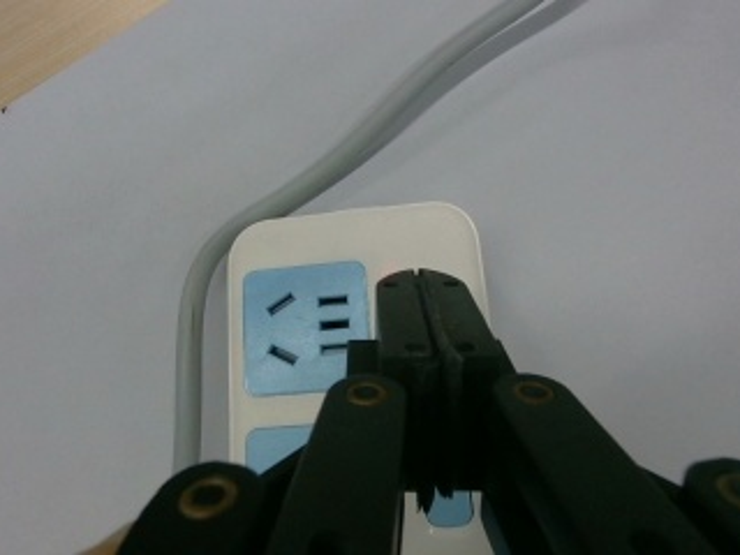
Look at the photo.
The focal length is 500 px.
### From the viewpoint of this shot, is the point at x=10, y=179 under 40 centimeters away? Write 1 for yes and 0 for no.
1

### Checking: how far is the white power strip at x=357, y=237 from my camera right now?
14.0 centimeters.

### What's the camera depth reading for the point at x=250, y=366?
13.4 centimeters.

### Which is at less depth: the point at x=590, y=160 or the blue socket panel at x=306, y=327?
The blue socket panel at x=306, y=327.

### how about the point at x=320, y=324, is it farther than 20 centimeters from the camera
Write 1 for yes and 0 for no.
0

